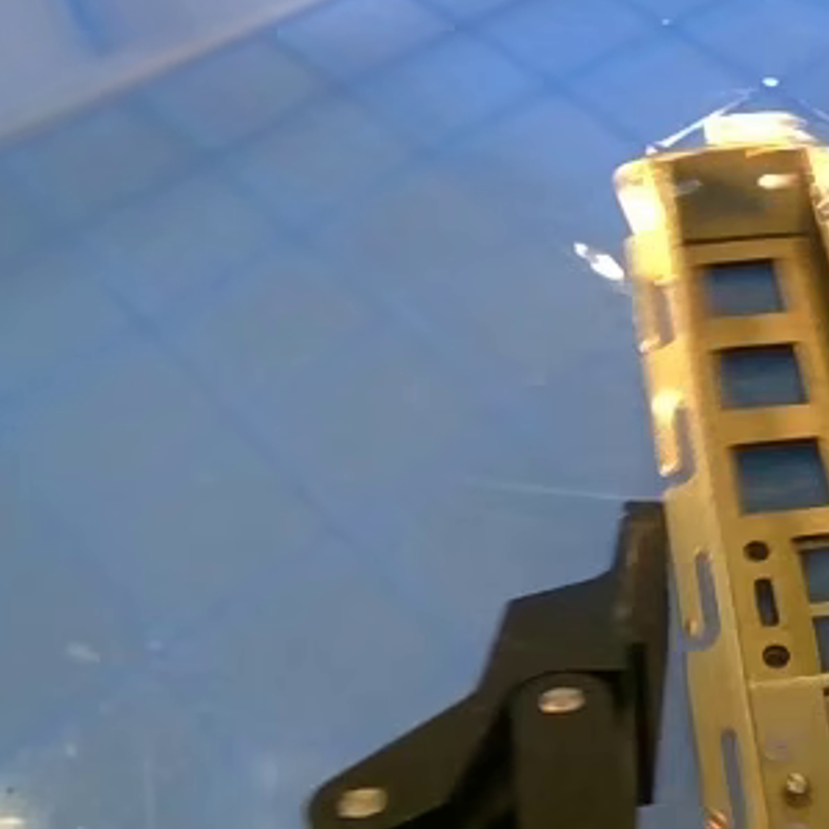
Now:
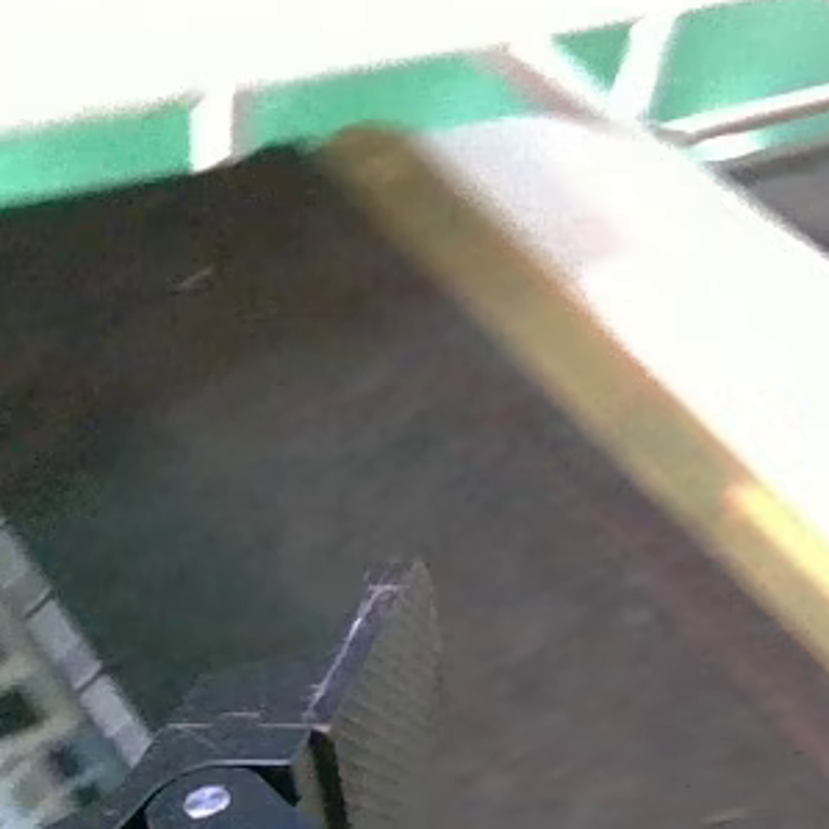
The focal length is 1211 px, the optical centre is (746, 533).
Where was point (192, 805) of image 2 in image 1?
on the gripper
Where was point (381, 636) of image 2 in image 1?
moved
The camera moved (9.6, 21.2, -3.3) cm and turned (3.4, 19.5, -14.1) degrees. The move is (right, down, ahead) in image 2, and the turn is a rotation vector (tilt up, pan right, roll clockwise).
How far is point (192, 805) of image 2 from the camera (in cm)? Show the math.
Same point in image 1: it moves with the camera, so can't triangulate
Depth by eye: about 10.4 cm
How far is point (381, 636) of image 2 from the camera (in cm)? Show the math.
Same point in image 1: it moved, so can't triangulate
Depth by eye: about 13.4 cm
